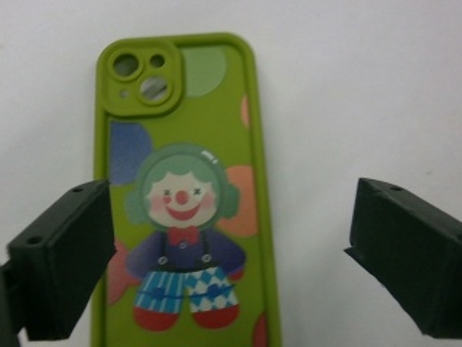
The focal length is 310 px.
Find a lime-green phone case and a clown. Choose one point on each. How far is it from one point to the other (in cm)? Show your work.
Lime-green phone case: at (185, 292), depth ≈ 12.9 cm
Clown: at (188, 259), depth ≈ 13.2 cm
Gap across the image ≈ 1.3 cm
Depth gap = 13.2 − 12.9 = 0.3 cm
Straight-line distance = √(gap across the image² + depth gap²) = √(1.3² + 0.3²) = 1.3 cm
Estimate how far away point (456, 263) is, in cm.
6.2
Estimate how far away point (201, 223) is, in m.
0.14
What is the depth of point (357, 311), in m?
0.14
